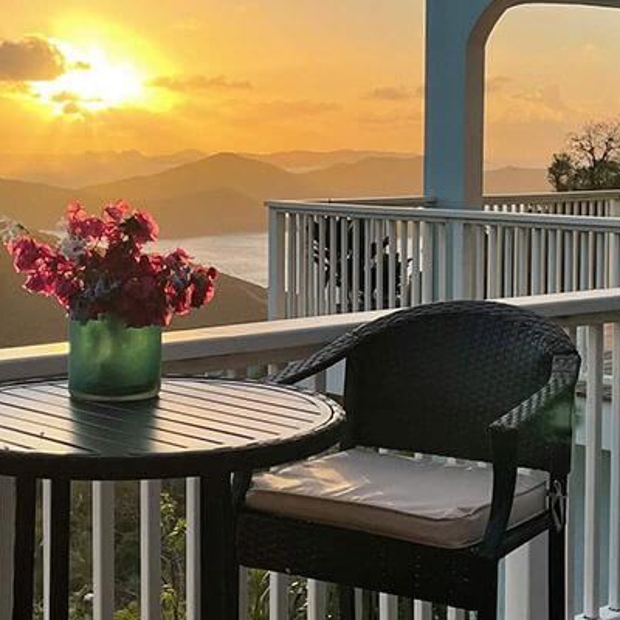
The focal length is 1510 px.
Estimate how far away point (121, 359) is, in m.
2.295
